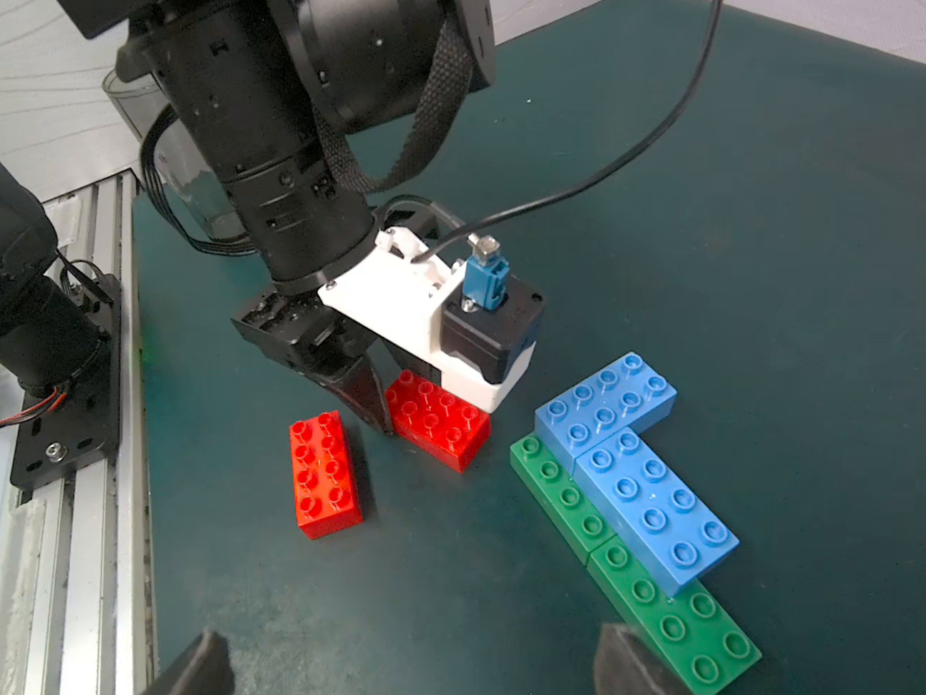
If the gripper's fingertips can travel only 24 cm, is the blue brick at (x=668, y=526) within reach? yes
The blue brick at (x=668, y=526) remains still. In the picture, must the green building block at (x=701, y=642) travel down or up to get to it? up
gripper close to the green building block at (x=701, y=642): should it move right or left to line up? right
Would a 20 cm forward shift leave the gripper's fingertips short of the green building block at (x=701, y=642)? no
